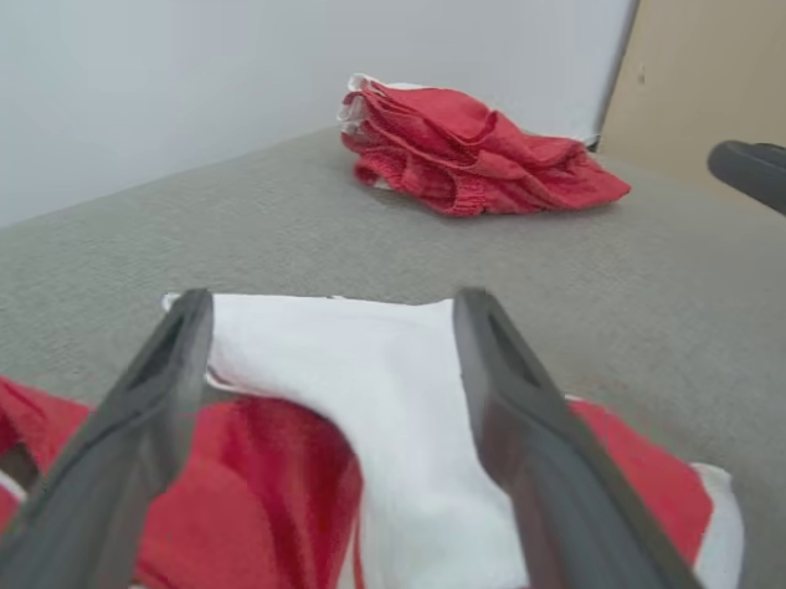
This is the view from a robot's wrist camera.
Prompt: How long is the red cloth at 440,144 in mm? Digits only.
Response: 166

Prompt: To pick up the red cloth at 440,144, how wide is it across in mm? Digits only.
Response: 67

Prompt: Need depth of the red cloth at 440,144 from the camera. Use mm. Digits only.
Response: 371

